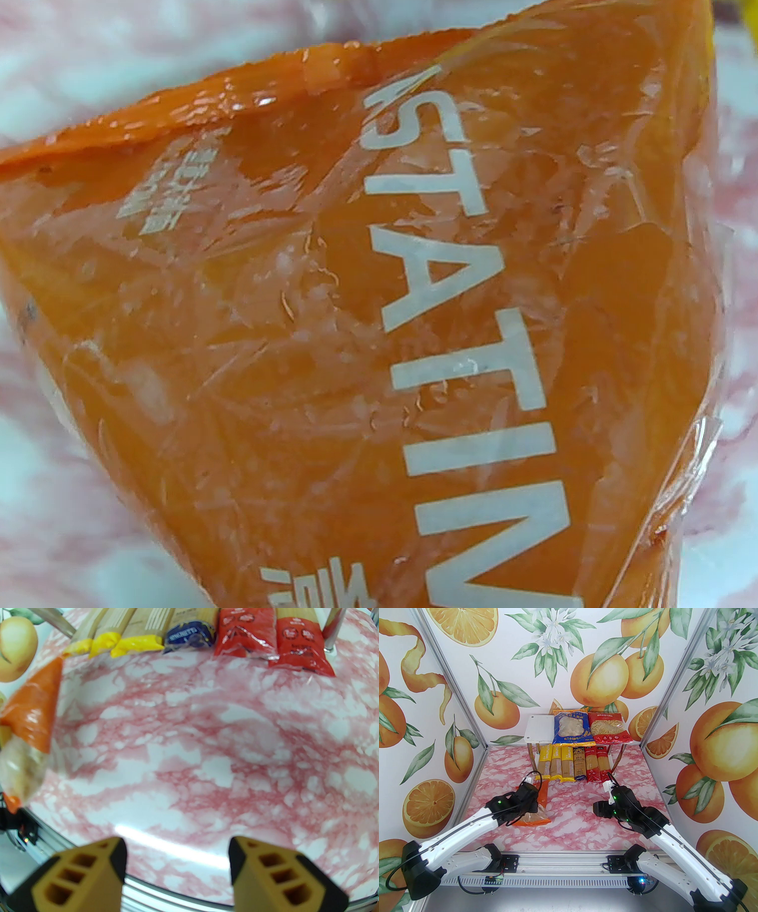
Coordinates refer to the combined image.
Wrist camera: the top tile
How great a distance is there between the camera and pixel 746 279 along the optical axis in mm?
253

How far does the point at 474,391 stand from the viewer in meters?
0.07

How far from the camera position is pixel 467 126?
97mm

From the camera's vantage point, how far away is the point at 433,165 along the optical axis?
93 millimetres

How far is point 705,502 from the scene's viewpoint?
0.772ft

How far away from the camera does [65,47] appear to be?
26.3 cm

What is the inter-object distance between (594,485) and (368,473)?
0.02m

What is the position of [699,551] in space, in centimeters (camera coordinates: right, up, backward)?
(12.6, -9.7, -23.2)

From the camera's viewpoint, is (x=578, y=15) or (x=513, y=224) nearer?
(x=513, y=224)

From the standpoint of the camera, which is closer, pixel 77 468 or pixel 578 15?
pixel 578 15

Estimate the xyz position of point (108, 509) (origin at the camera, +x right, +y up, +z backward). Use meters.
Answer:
(-0.103, -0.074, -0.228)

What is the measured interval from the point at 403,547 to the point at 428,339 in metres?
0.02

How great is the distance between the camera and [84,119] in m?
0.26

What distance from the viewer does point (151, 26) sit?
26.5 centimetres

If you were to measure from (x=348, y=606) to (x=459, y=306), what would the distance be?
36mm

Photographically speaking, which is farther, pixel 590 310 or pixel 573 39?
pixel 573 39
